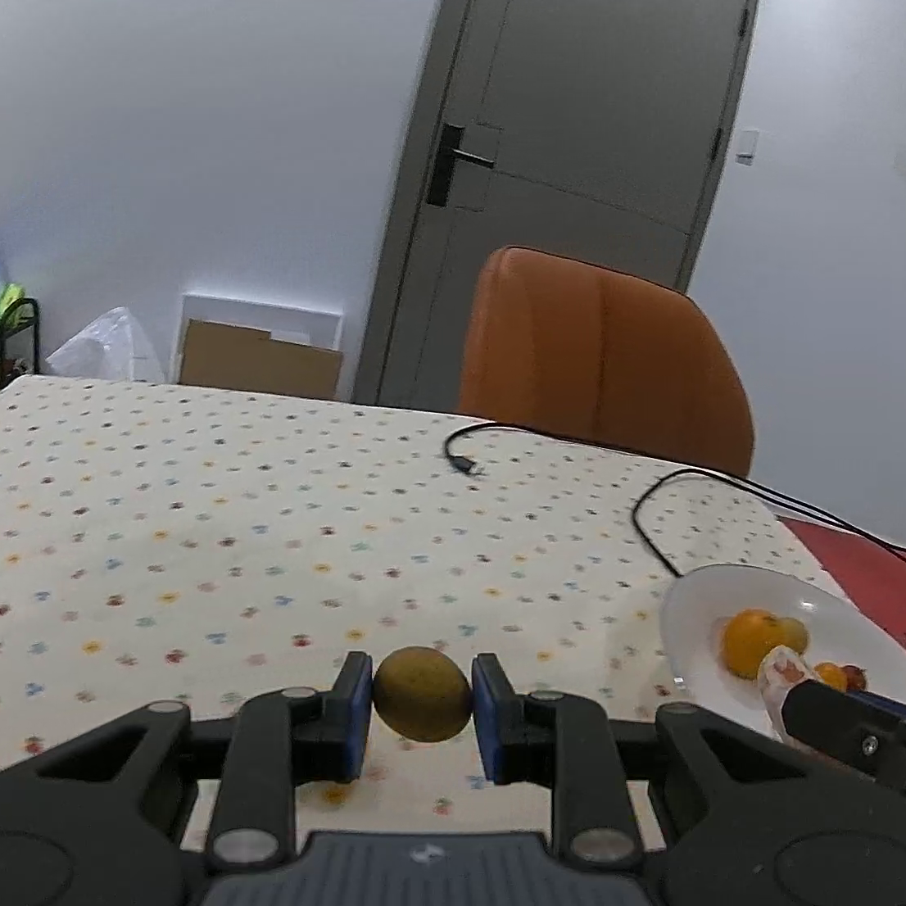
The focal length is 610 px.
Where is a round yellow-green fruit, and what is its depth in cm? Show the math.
Location: (422, 694)
Edge pixels: (422, 647), (422, 742)
Apparent size = 742 − 647 = 95 px
Real size ≈ 2.2 cm
Distance = focal length × real size / apparent size = 610 × 2.2 / 95 = 14.1 cm
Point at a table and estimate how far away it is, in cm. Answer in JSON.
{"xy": [121, 550], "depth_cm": 28.7}
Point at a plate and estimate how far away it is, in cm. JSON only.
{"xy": [695, 624], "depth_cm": 29.7}
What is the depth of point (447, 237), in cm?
152.6
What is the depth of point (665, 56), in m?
1.253
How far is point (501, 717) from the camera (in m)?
0.108
